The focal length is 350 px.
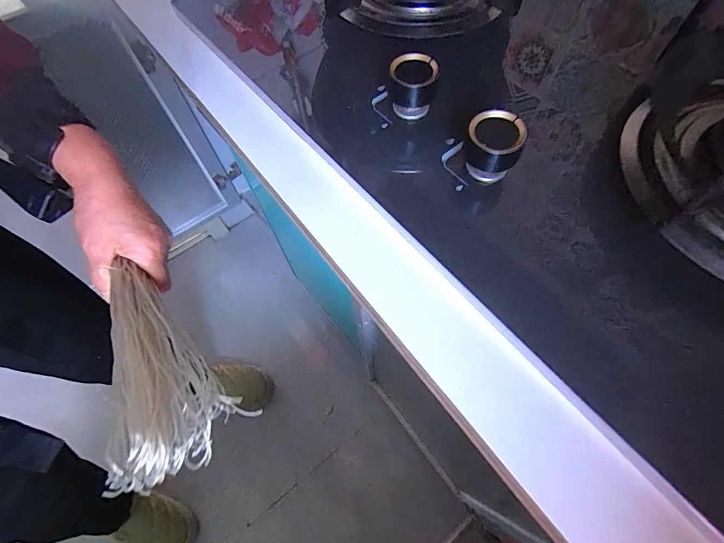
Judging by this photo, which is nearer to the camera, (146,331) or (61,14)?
(146,331)

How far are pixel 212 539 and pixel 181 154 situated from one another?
939mm

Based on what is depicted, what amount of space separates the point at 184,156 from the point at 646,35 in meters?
0.943

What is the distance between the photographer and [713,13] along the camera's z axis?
0.898ft

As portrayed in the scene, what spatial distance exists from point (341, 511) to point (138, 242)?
102.6 cm

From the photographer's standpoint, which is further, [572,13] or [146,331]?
[572,13]

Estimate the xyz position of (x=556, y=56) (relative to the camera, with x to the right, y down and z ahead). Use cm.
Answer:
(33.7, -37.4, 60.9)

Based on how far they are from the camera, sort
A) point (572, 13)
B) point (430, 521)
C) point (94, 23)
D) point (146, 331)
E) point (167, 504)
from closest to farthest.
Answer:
1. point (146, 331)
2. point (572, 13)
3. point (94, 23)
4. point (167, 504)
5. point (430, 521)

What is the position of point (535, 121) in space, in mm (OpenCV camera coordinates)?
(341, -296, 692)

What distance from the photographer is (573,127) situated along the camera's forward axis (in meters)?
0.661

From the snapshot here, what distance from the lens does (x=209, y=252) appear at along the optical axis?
1.173m

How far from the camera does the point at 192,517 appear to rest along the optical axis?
0.862m

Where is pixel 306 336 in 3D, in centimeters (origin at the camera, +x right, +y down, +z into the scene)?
(-17.1, 19.9, 108.1)

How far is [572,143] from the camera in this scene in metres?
0.675

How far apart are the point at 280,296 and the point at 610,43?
3.146ft

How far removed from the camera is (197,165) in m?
0.920

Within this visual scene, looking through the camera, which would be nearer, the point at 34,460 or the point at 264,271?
the point at 34,460

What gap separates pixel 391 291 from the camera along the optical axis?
29.8 cm

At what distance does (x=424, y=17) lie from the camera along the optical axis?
0.375 m

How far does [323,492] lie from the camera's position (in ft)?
3.503

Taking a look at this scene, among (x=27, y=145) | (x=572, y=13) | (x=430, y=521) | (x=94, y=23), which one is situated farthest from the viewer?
(x=430, y=521)

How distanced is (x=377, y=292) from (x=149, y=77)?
2.331ft

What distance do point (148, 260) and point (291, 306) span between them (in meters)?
0.797
